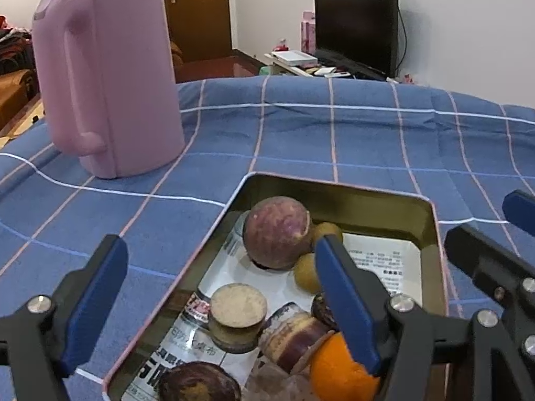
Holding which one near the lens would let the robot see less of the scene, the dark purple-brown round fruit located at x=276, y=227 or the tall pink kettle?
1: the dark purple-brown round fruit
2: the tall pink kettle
2
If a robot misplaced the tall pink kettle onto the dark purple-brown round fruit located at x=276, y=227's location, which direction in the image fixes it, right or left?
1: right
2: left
2
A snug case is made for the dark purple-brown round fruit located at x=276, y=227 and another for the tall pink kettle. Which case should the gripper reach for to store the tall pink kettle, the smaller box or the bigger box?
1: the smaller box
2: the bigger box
2
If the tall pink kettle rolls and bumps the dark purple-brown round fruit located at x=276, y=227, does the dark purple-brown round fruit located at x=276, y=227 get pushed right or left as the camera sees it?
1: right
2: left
1
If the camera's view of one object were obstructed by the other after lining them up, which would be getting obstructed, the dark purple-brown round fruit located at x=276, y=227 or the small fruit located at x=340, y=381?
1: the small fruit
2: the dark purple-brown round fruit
2
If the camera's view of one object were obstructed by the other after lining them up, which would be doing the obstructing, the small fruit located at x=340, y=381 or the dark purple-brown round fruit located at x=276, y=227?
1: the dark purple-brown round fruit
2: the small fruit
2
